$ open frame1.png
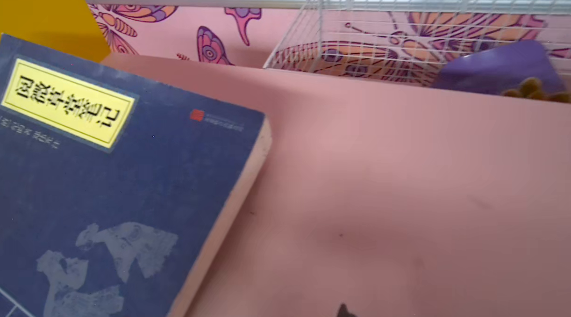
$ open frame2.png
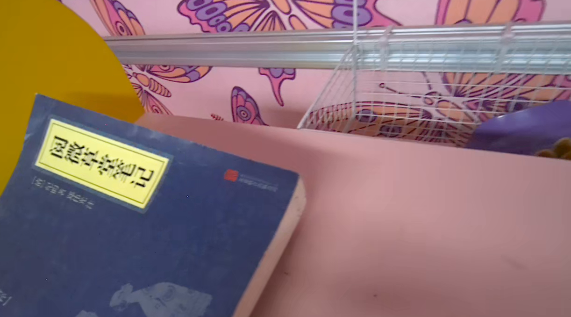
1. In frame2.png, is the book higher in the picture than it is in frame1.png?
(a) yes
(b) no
b
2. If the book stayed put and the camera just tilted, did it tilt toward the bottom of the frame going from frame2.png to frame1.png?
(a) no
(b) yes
b
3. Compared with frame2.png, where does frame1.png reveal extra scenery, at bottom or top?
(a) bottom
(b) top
a
